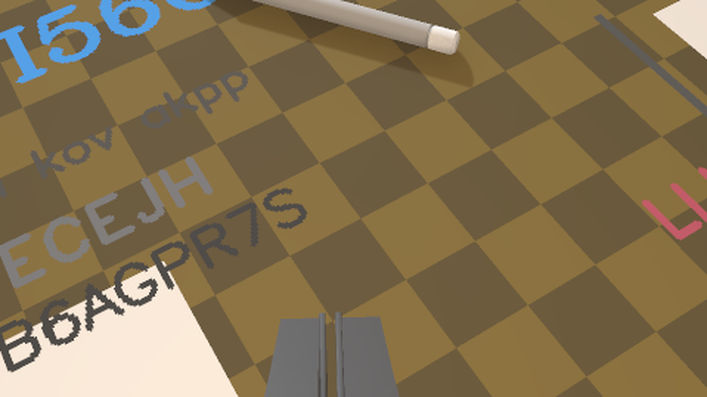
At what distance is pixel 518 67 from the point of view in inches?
10.12

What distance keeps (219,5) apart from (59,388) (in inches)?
5.82

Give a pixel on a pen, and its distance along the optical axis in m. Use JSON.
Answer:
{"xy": [337, 11], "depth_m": 0.263}

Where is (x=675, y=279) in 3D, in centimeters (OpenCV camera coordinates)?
(9.0, 2.3, 21.2)

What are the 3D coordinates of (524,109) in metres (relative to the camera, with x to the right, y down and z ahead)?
(0.055, -0.029, 0.247)

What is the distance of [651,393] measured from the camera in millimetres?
194

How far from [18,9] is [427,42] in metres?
0.150

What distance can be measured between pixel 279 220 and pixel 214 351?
4.4 cm

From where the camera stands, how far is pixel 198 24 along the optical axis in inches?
10.63

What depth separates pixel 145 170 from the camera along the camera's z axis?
9.22 inches

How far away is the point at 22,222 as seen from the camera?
0.224 m

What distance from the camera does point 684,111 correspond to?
246mm

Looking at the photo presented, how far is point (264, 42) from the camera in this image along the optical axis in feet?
0.869

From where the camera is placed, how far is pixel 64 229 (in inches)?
8.75
